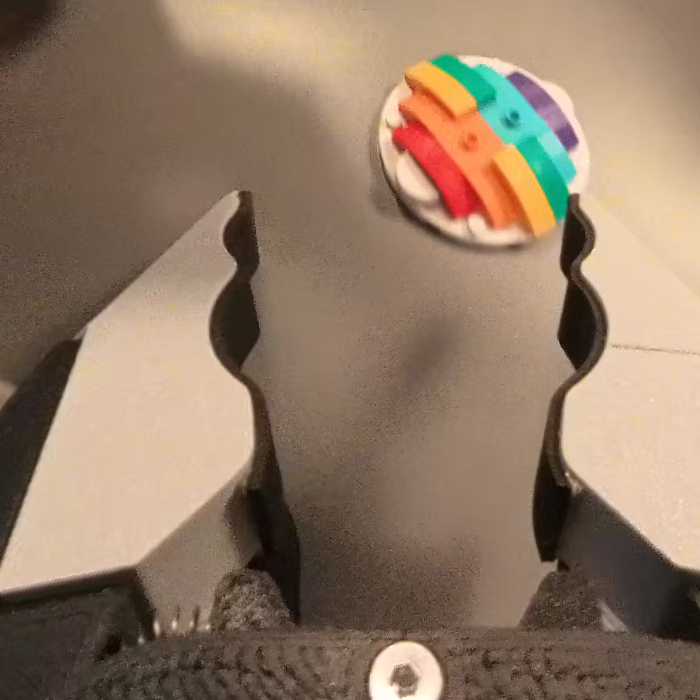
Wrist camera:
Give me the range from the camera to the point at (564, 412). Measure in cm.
Roughly 7.9 cm from the viewpoint.
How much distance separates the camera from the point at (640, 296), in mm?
Approximately 95 mm.
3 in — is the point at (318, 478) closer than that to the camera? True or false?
False.
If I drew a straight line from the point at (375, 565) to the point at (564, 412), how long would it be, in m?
Close to 0.082 m.
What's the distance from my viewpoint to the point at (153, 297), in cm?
10.3 cm, roughly.
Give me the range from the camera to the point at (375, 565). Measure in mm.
Around 148 mm.
